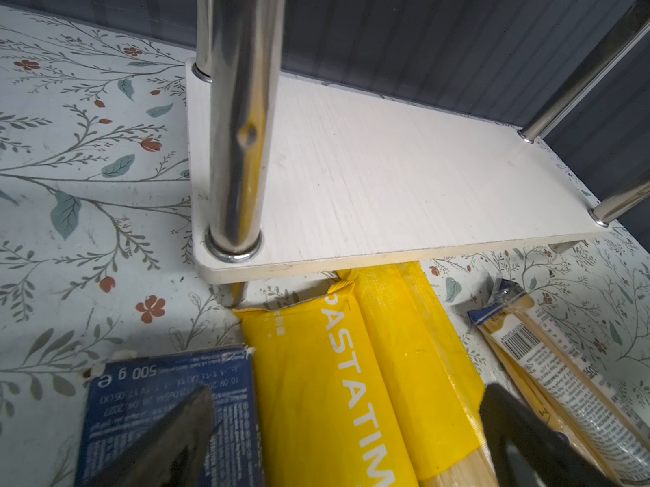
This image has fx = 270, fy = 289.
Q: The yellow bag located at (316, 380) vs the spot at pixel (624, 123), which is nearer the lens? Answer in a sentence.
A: Measured from the camera, the closer of the yellow bag located at (316, 380) and the spot at pixel (624, 123) is the yellow bag located at (316, 380).
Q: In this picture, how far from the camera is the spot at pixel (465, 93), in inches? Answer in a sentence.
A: The distance between the lens and the spot at pixel (465, 93) is 22.5 inches.
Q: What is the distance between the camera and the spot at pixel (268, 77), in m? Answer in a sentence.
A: The spot at pixel (268, 77) lies at roughly 0.085 metres from the camera.
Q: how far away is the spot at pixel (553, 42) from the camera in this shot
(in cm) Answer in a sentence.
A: In camera coordinates, the spot at pixel (553, 42) has a depth of 52.1 centimetres.
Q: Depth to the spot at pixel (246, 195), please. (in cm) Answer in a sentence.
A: Looking through the camera, the spot at pixel (246, 195) is about 12.1 centimetres away.
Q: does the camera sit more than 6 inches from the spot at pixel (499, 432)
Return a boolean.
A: false
